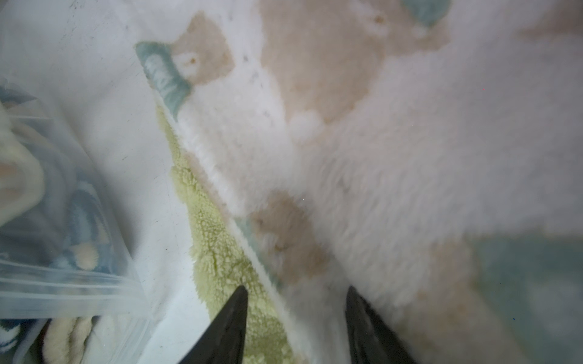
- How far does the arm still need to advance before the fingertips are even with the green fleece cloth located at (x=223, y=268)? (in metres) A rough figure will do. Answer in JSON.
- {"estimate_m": 0.03}
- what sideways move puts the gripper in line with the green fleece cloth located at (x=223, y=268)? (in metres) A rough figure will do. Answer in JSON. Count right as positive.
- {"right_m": -0.05}
